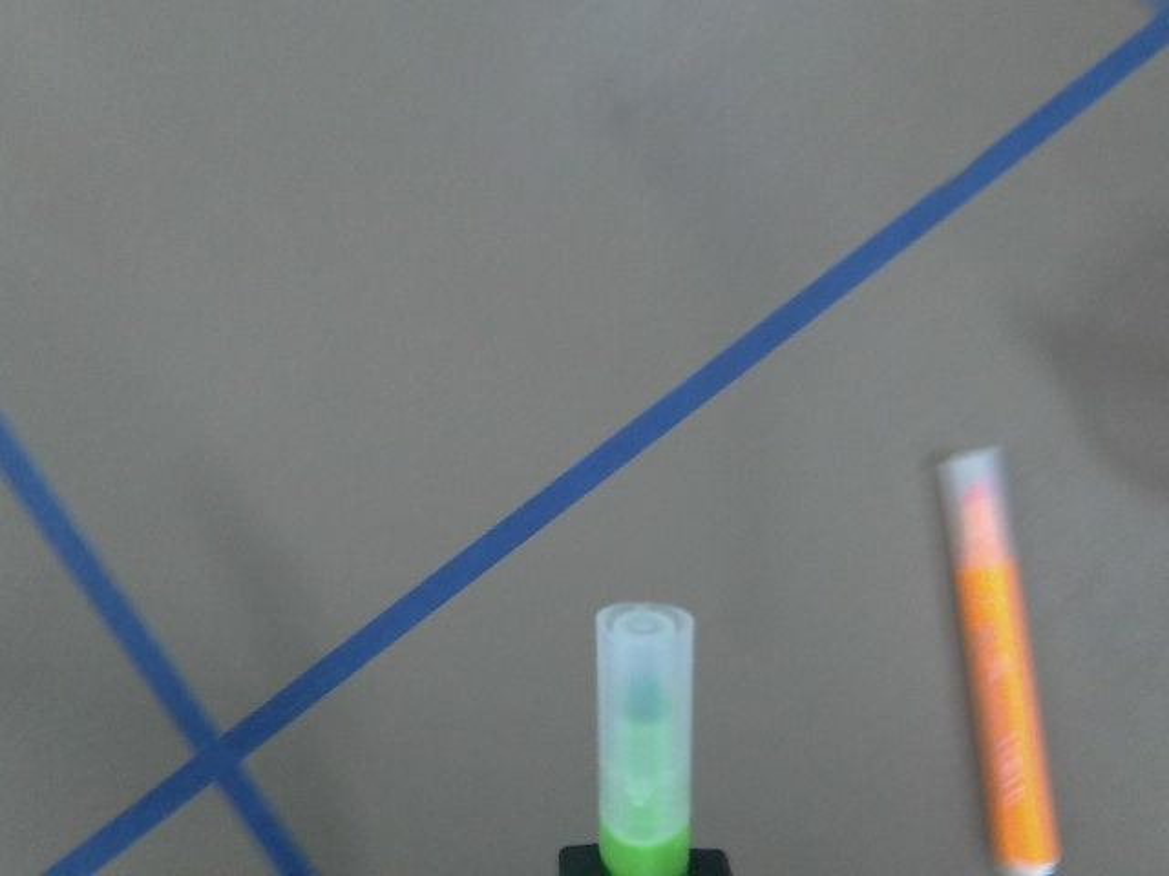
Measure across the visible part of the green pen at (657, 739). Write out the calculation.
Physical span ≈ 1.5 cm
Edge pixels: (600, 739), (689, 739)
Span in pixels = 689 − 600 = 89 px
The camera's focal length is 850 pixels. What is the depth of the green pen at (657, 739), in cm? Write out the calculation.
Distance from the camera = focal length × physical span / span in pixels = 850 × 1.5 / 89 = 14.3 cm
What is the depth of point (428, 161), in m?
0.276
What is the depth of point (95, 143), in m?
0.272
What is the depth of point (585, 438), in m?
0.274
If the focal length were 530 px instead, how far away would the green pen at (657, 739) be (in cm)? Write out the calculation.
Distance from the camera = focal length × physical span / span in pixels = 530 × 1.5 / 89 = 8.9 cm
